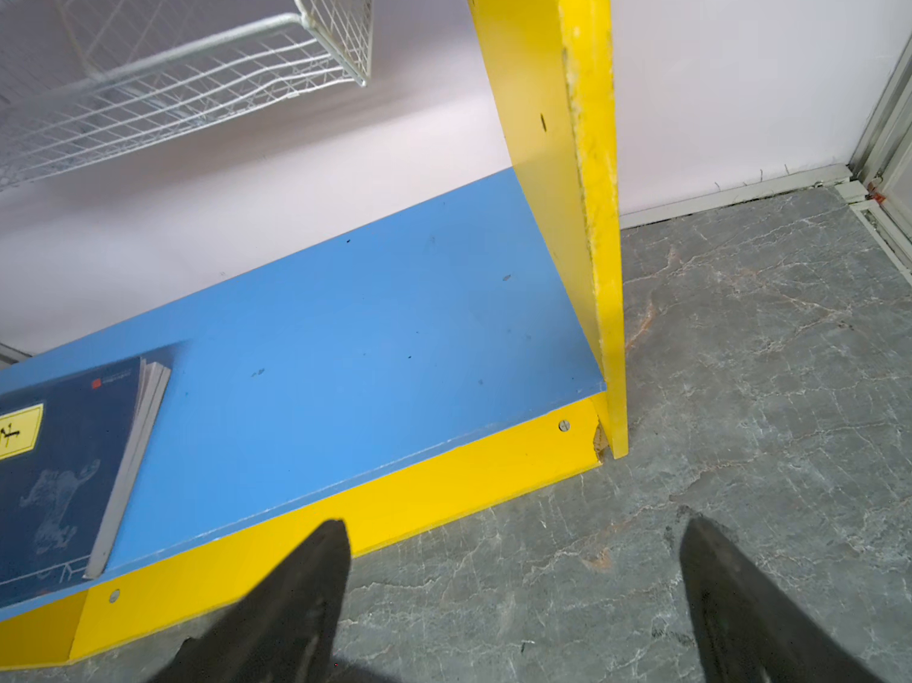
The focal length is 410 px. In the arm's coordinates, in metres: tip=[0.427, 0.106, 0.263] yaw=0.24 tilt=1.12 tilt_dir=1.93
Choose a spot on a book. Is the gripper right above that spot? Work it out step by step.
Book: pixel (34, 461)
Where the gripper would land: (595, 604)
Offset right in the picture ≈ -0.350 m
Offset up in the picture ≈ 0.075 m
Picture right, in the arm's axes = (cos(yaw), sin(yaw)) = (cos(0.24), sin(0.24)) = (0.971, 0.238)
Picture up, in the arm's axes = (-sin(yaw), cos(yaw)) = (-0.238, 0.971)
Move = offset right * picture right + offset up * picture up = -0.350 * (0.971, 0.238) + 0.075 * (-0.238, 0.971) = (-0.358, -0.010) m
Target = tip + move = (0.427, 0.106) + (-0.358, -0.010) = (0.069, 0.096) m
Length of the move = sqrt((-0.358)^2 + (-0.010)^2) = 0.358 m
Lined up (within 0.02 m)? 0.358 >= 0.02, so no
